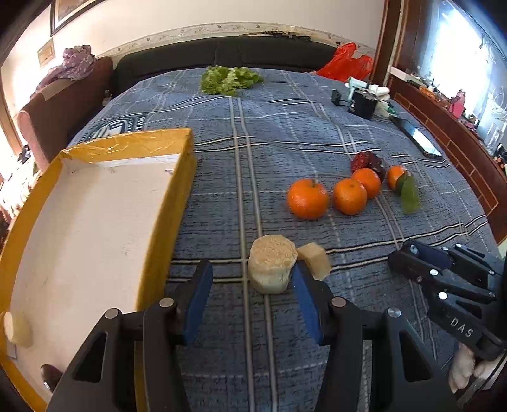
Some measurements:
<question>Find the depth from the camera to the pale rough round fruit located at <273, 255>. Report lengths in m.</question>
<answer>0.12 m</answer>
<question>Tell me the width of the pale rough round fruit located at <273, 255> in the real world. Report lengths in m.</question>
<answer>0.03 m</answer>
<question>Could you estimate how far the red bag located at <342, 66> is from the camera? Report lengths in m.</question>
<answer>0.79 m</answer>
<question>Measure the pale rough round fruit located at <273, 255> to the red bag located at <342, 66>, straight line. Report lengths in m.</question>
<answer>1.21 m</answer>
